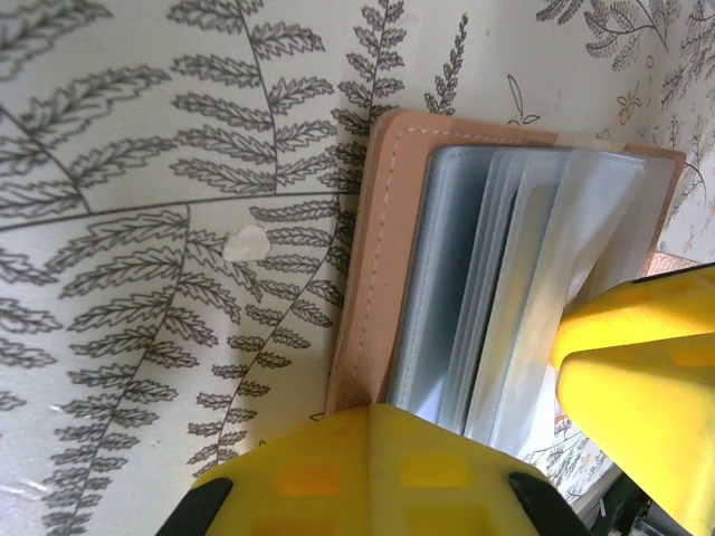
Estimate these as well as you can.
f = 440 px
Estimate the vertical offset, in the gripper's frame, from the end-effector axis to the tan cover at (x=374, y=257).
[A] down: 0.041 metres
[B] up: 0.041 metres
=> [B] up: 0.041 metres
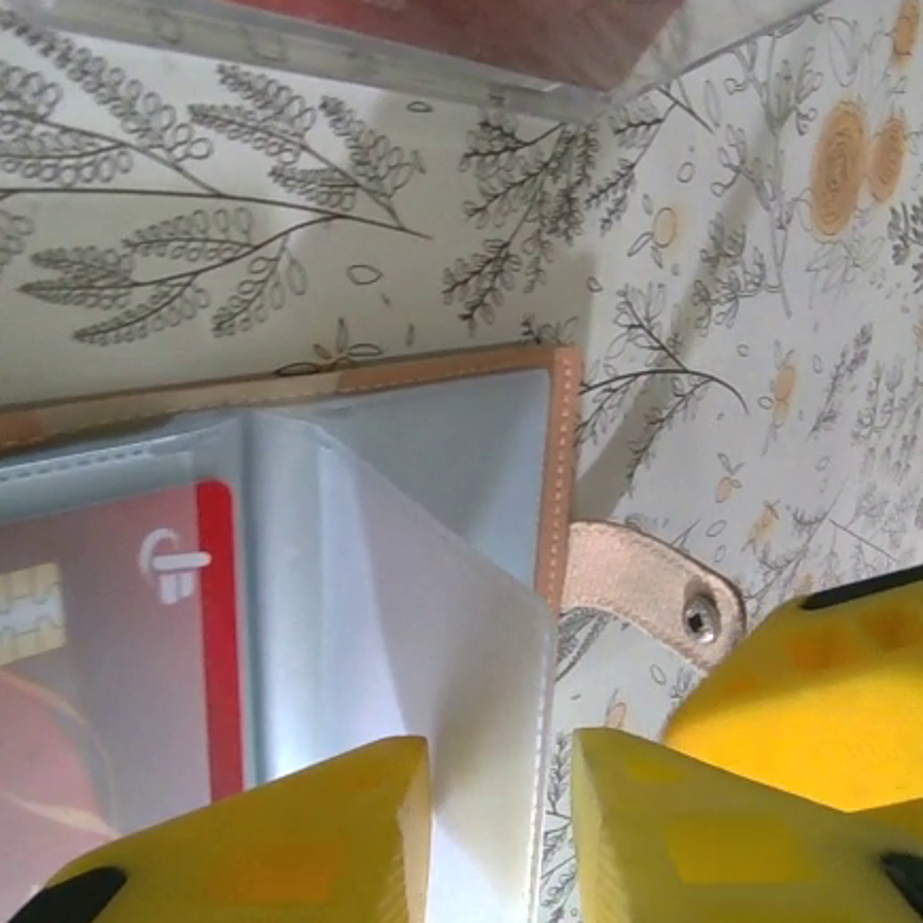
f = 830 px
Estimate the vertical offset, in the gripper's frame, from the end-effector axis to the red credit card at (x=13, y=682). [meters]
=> up: 0.009 metres
